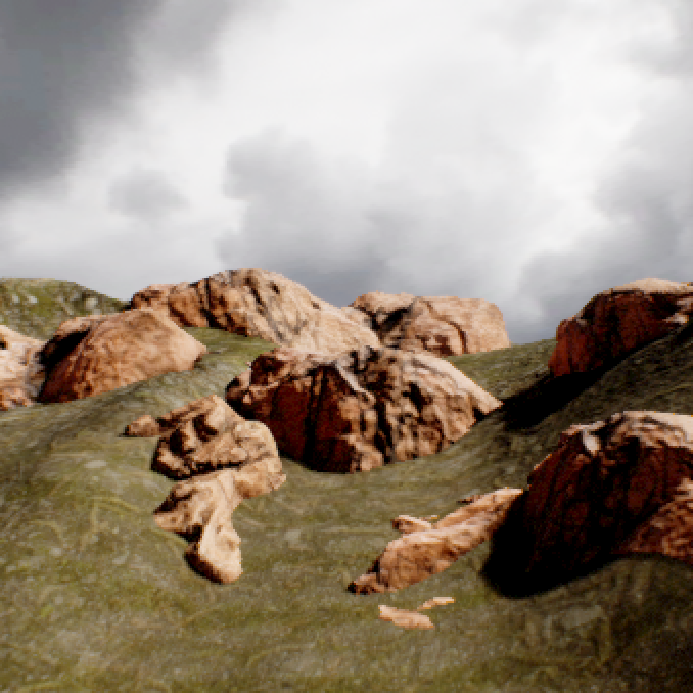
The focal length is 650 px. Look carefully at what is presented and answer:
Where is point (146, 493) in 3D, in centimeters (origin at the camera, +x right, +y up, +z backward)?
(-723, -533, -2348)

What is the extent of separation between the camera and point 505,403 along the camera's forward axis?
3195 centimetres

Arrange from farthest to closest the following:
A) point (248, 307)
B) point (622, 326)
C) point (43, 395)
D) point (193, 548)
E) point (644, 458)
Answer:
1. point (248, 307)
2. point (43, 395)
3. point (622, 326)
4. point (193, 548)
5. point (644, 458)

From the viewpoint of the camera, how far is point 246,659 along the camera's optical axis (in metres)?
15.3

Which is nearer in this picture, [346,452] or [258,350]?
[346,452]

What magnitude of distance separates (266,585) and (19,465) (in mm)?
12266

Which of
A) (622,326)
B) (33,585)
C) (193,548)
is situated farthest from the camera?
(622,326)

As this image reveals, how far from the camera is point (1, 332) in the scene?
44437mm

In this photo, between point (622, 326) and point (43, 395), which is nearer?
point (622, 326)

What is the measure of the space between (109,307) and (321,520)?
155 feet

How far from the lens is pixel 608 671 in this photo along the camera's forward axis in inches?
462

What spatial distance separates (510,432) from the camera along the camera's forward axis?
89.7 feet

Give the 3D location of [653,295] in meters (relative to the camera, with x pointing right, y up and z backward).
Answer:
(12.73, 2.09, -27.37)

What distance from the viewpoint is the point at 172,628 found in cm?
1705

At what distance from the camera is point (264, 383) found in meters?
34.2

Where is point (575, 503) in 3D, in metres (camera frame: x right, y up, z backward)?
(5.59, -3.87, -16.09)

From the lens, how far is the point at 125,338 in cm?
3741

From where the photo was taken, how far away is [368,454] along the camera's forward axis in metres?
28.8

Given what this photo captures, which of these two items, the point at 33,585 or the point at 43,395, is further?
the point at 43,395

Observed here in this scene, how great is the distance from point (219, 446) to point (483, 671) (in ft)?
50.4

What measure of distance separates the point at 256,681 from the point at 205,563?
5.97m

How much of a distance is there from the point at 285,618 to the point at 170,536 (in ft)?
20.0

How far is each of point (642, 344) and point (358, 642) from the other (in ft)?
58.3
